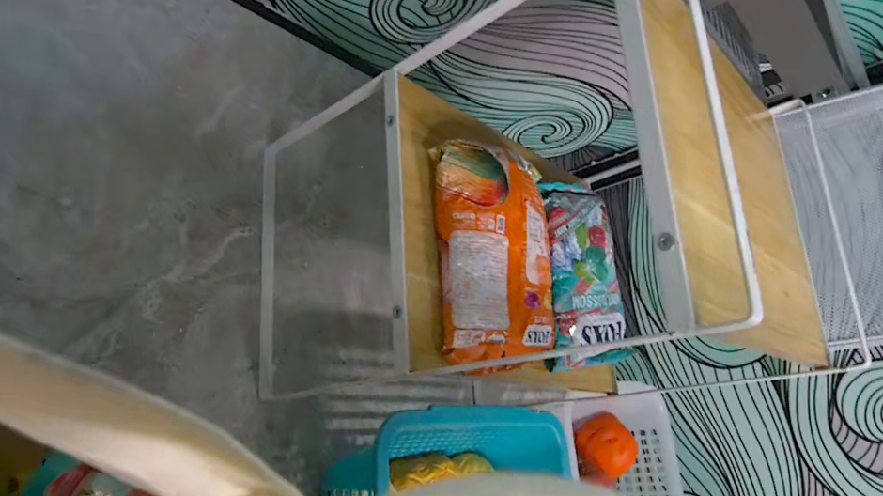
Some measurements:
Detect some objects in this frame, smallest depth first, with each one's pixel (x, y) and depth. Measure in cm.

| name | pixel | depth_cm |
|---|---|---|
| orange snack bag | [496, 276] | 44.5 |
| teal snack bag | [588, 309] | 53.1 |

